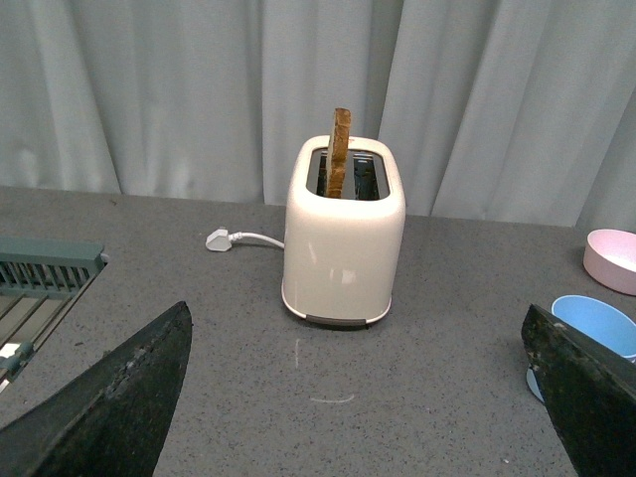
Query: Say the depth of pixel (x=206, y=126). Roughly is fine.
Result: 663 millimeters
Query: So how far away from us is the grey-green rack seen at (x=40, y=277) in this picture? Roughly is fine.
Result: 581 millimeters
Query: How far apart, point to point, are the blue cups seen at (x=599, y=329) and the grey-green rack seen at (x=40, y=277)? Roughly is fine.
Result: 723 millimeters
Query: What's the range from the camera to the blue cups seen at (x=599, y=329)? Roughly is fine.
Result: 404 millimeters
